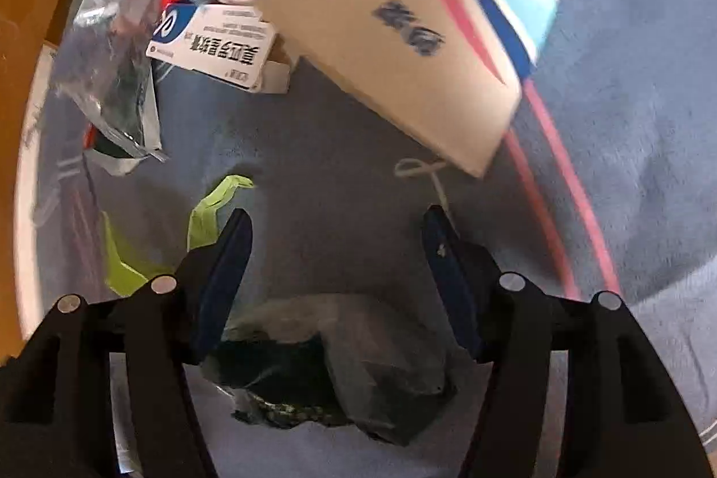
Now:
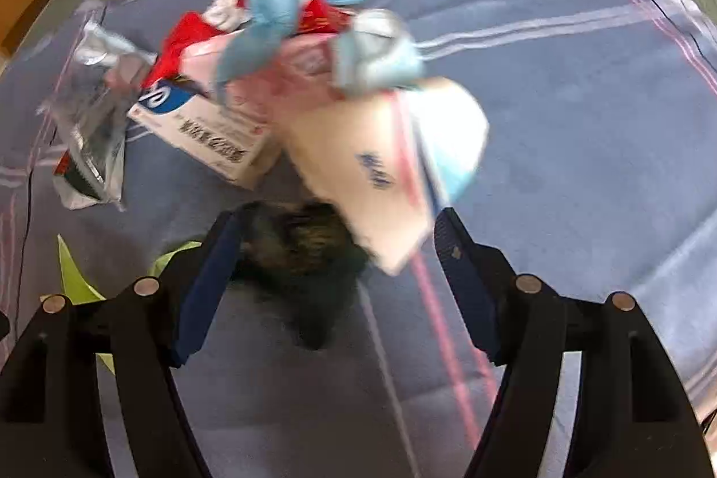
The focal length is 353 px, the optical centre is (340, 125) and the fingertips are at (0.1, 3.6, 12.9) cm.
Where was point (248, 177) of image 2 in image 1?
[271, 78]
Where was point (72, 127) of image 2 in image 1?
[88, 94]
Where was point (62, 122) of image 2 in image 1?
[78, 94]
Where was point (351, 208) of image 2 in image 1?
[388, 97]
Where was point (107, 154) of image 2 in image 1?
[132, 106]
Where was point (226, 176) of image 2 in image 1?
[243, 85]
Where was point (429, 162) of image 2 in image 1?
out of view
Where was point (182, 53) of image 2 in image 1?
out of view
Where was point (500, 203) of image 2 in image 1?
[619, 43]
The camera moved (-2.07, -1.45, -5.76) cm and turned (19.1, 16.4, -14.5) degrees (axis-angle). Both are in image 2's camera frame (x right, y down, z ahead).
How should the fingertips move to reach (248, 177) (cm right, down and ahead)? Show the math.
Match in image 1: (271, 78)
Lens distortion: small
Without the rotation = (271, 78) rotated by (-19.1, -16.4, 14.5) degrees = (157, 166)
Parallax in x = 157 - 248 = -91 px
Pixels from centre = 157 - 340 = -183 px
Depth = (focal length · move right - pixels from centre · move ahead) / parallax = (353 · (-2.07) - (-183) · (-5.76)) / (-91) = (-730.71 - 1054.08) / (-91) = -1784.79 / (-91) = 19.6 cm
Right of the camera ≈ -5.3 cm
Down from the camera ≈ 3.0 cm
From the fingertips = (right, down, depth) - fingertips = (-5.3, 3.0, 19.6) - (0.1, 3.6, 12.9) = (-5.4, -0.6, 6.7) cm
Between the fingers? no
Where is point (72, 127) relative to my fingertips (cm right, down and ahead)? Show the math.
Match in image 1: (88, 94)
Lens distortion: large, but it mostly cancels out here
Without the rotation = (88, 94) rotated by (-19.1, -16.4, 14.5) degrees = (-100, 124)
Parallax in x = -100 - 72 = -172 px
Pixels from centre = -100 - 340 = -440 px
Depth = (focal length · move right - pixels from centre · move ahead) / parallax = (353 · (-2.07) - (-440) · (-5.76)) / (-172) = (-730.71 - 2534.4) / (-172) = -3265.11 / (-172) = 19.0 cm
Right of the camera ≈ -18.3 cm
Down from the camera ≈ 0.1 cm
From the fingertips = (right, down, depth) - fingertips = (-18.3, 0.1, 19.0) - (0.1, 3.6, 12.9) = (-18.4, -3.5, 6.1) cm
Between the fingers? no
